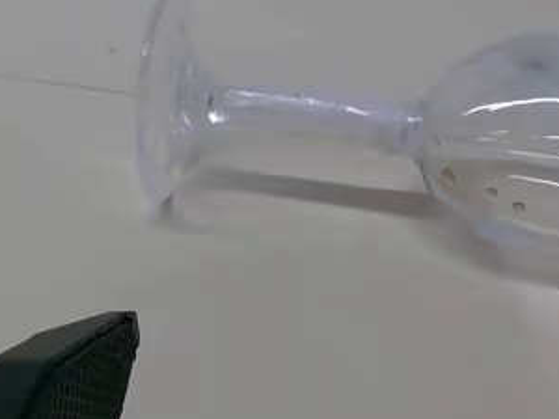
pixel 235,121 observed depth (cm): 28.3
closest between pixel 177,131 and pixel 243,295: pixel 243,295
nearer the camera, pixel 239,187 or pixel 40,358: pixel 40,358
